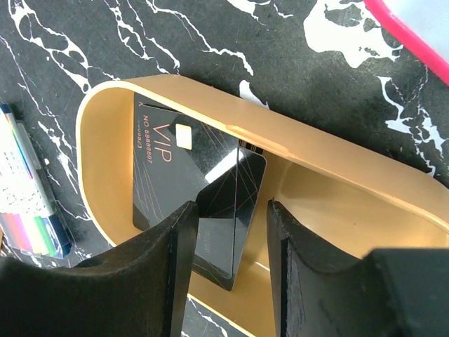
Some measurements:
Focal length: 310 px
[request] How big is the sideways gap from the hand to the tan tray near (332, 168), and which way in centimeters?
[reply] It's 3.6 cm to the right.
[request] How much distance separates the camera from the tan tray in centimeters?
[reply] 10.1 cm from the camera.
